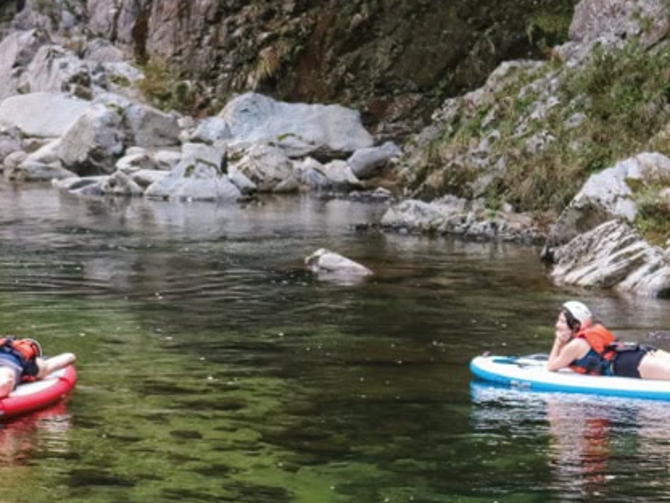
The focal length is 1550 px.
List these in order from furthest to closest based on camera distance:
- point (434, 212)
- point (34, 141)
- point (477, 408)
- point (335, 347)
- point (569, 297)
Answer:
point (34, 141) → point (434, 212) → point (569, 297) → point (335, 347) → point (477, 408)

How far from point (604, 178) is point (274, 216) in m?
7.73

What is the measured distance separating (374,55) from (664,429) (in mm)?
31628

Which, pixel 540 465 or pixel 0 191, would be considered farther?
pixel 0 191

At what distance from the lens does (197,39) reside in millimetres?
44480

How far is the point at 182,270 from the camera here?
2110 cm

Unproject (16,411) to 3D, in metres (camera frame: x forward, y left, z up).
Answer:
(11.46, 2.32, -1.18)

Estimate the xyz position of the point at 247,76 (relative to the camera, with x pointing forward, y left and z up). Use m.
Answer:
(43.50, 2.42, 4.85)

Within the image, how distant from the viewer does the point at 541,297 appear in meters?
19.0

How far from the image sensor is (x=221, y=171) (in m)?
34.9

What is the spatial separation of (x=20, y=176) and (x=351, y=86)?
9801 mm

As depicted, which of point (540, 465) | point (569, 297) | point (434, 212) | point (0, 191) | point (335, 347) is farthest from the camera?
point (0, 191)

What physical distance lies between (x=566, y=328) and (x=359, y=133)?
2650 centimetres

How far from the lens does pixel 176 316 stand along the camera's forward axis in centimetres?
1700

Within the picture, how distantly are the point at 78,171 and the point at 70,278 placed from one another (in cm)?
1740

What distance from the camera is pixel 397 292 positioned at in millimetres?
19141

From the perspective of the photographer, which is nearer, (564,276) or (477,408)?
(477,408)

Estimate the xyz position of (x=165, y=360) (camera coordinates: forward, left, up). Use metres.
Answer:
(14.25, 1.55, -1.00)

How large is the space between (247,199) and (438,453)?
23.0 meters

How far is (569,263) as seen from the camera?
2099 cm

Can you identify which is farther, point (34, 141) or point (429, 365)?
point (34, 141)

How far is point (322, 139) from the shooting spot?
128 feet

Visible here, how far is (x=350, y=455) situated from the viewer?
10.5m
